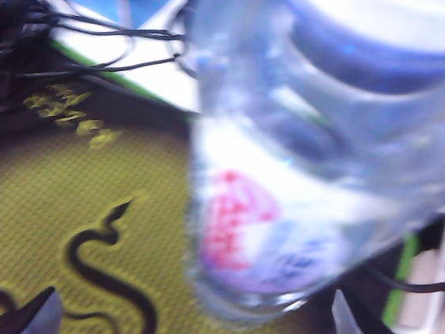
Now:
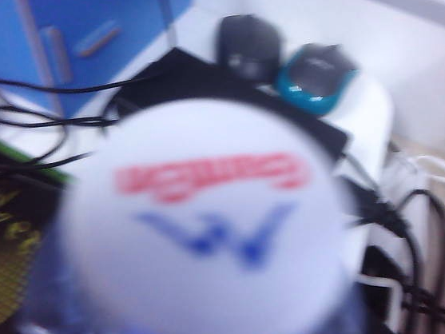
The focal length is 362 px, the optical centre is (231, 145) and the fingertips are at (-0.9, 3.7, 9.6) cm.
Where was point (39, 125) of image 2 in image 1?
[108, 34]
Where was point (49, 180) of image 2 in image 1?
[119, 83]
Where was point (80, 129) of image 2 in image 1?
[146, 41]
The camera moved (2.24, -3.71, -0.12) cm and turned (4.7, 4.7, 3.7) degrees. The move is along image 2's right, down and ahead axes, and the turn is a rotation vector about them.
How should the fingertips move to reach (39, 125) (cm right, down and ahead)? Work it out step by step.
Same point in image 1: (108, 34)
Lens distortion: small
Corrected for the turn = (108, 34) rotated by (-4.7, -4.7, -3.7) degrees = (71, 72)
Disparity in y = 72 - 125 = -53 px
Pixels from centre = 72 - 145 = -73 px
Depth = (focal length * move down - pixels from centre * move ahead) / disparity = (362 * (-3.71) - (-73) * (-0.12)) / (-53) = (-1343.02 - 8.76) / (-53) = -1351.78 / (-53) = 25.5 cm
Right of the camera ~ -13.4 cm
Down from the camera ~ -1.3 cm
Offset = (right, down, depth) - fingertips = (-13.4, -1.3, 25.5) - (-0.9, 3.7, 9.6) = (-12.5, -5.0, 15.9) cm
Between the fingers? no
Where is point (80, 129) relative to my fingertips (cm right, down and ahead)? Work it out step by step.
Same point in image 1: (146, 41)
Lens distortion: small
Corrected for the turn = (146, 41) rotated by (-4.7, -4.7, -3.7) degrees = (110, 77)
Disparity in y = 77 - 129 = -52 px
Pixels from centre = 77 - 145 = -68 px
Depth = (focal length * move down - pixels from centre * move ahead) / disparity = (362 * (-3.71) - (-68) * (-0.12)) / (-52) = (-1343.02 - 8.16) / (-52) = -1351.18 / (-52) = 26.0 cm
Right of the camera = (x - centre x) * depth / focal length = (80 - 231) * 26.0 / 362 = -10.8 cm
Down from the camera = (y - centre y) * depth / focal length = (129 - 145) * 26.0 / 362 = -1.1 cm
Offset = (right, down, depth) - fingertips = (-10.8, -1.1, 26.0) - (-0.9, 3.7, 9.6) = (-9.9, -4.8, 16.4) cm
Between the fingers? no
